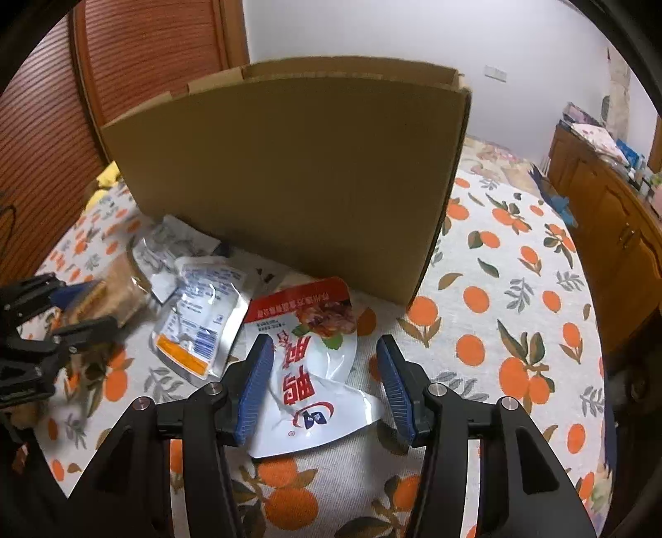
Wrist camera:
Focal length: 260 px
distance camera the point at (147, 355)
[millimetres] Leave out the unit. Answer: 132
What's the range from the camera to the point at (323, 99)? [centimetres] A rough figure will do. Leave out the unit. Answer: 7
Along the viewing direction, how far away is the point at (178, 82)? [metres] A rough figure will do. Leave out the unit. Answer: 0.67
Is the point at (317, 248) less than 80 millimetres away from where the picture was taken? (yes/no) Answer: No.
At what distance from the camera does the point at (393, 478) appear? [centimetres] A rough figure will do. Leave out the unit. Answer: 9
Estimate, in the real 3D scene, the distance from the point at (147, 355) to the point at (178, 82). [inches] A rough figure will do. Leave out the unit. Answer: 42
